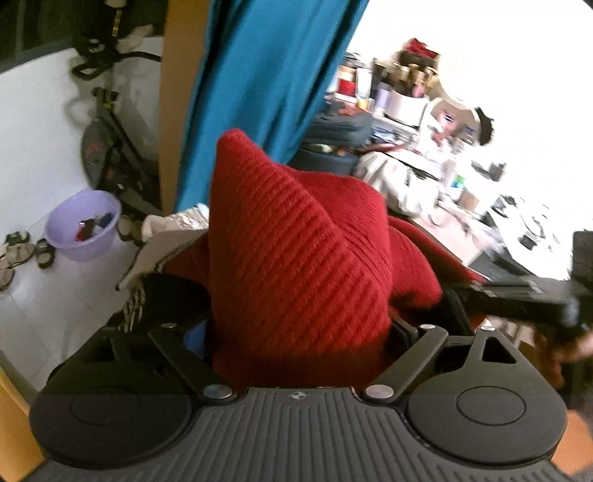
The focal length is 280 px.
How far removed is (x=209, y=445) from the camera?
0.040 m

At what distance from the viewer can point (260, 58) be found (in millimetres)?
354

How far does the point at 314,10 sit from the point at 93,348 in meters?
0.474

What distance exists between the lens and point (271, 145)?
0.490 metres

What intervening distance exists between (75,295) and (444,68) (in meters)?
1.740

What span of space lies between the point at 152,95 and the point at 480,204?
1705 millimetres

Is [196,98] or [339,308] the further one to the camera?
[196,98]

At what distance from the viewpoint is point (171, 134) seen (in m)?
0.594

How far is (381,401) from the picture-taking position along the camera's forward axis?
5.5 centimetres

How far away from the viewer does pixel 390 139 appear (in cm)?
66.5

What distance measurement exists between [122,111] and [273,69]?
1553 mm

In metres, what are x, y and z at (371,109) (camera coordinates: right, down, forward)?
(0.211, -0.377, 0.698)

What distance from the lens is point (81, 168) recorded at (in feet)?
4.336

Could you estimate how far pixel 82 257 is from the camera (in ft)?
3.540

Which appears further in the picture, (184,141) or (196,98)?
(184,141)

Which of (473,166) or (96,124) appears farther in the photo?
(96,124)

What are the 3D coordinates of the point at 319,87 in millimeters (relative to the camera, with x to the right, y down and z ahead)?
(42, -297, 466)

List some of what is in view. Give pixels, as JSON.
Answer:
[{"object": "red sweater", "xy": [296, 244]}]
